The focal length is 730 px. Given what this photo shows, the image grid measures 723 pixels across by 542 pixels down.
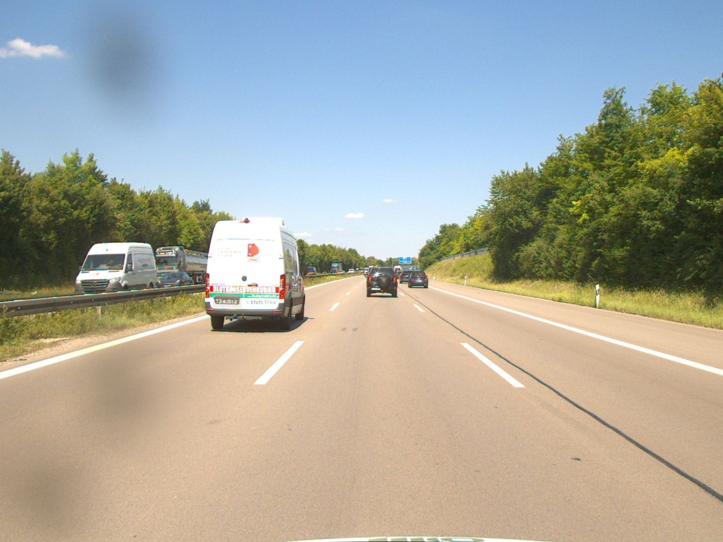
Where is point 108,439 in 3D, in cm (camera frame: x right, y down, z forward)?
(-229, 146, 670)

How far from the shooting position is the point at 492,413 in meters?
7.90

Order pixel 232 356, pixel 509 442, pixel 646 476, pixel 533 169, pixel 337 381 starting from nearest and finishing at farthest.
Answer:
pixel 646 476, pixel 509 442, pixel 337 381, pixel 232 356, pixel 533 169

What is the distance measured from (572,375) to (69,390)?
22.8 ft

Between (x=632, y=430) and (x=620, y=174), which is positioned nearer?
(x=632, y=430)

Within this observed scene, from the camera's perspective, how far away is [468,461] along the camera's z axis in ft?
18.9

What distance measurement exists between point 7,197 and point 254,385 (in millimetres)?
54655

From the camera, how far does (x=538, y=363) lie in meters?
12.1

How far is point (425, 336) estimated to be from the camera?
55.2 feet

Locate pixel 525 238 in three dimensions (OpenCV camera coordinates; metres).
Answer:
(15.04, -2.83, 66.35)

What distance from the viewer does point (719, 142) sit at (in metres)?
26.9

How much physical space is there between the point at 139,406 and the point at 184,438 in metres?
1.71

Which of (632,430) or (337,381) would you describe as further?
(337,381)

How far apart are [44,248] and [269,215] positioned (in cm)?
5425

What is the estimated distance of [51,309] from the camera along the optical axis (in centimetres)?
1660

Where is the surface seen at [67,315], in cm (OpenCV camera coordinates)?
(-687, 98, 1731)

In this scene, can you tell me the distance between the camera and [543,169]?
62.1 meters

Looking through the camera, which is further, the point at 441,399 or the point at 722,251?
the point at 722,251

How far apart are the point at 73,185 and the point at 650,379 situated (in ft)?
229

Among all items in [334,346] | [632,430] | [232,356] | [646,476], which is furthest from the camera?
[334,346]

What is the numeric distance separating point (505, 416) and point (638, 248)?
31.8 m

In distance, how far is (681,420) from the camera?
751 cm

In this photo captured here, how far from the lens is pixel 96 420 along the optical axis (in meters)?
7.38
